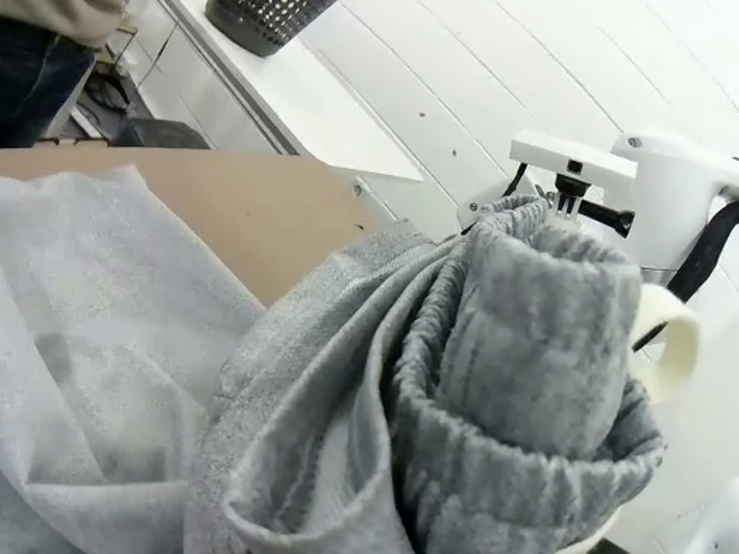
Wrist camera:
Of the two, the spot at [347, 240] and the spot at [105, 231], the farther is the spot at [347, 240].
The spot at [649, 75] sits 54.0 inches from the camera.
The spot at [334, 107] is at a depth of 43.1 inches.
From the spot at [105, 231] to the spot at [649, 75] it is 63.8 inches.
